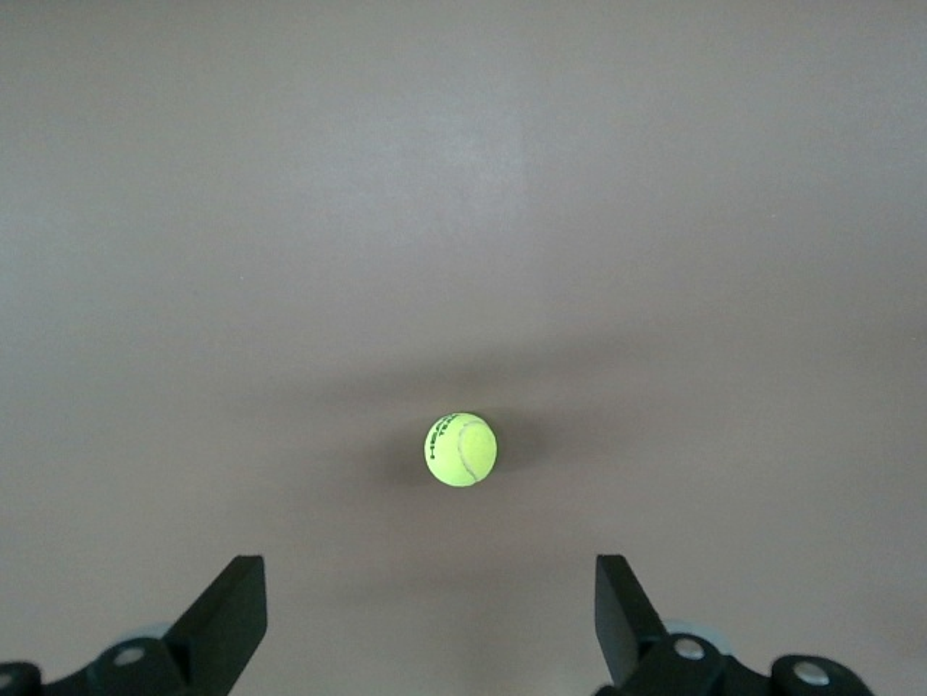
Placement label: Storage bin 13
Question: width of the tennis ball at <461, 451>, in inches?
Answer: Approx. 2.6 in.

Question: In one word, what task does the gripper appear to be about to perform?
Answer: Grasping

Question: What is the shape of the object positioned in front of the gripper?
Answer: The object is round, like a sphere.

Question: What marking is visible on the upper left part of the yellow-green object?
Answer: There is dark printed lettering on it.

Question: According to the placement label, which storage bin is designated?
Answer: Storage bin 13

